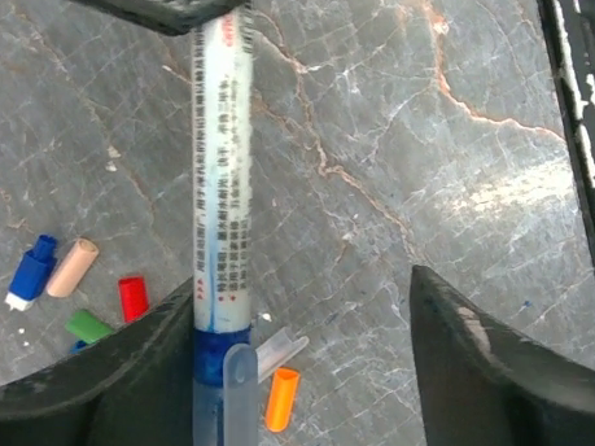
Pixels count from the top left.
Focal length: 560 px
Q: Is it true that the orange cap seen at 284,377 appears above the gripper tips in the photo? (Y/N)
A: N.
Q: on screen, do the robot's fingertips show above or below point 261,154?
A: Below.
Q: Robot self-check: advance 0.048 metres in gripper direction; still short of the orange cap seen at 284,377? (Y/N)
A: N.
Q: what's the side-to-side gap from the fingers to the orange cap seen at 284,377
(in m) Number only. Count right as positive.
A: -0.017
